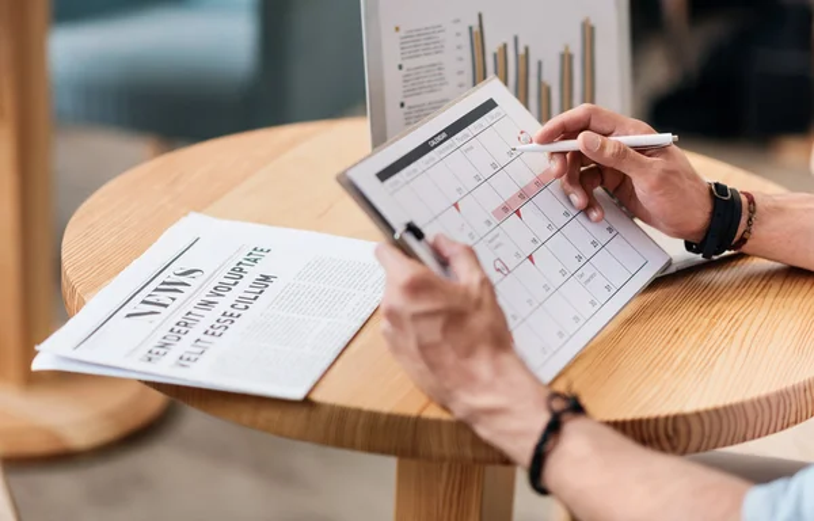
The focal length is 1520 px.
depth from camera for the newspaper
[m] Reply in plain English.
The newspaper sits about 1.3 m away.

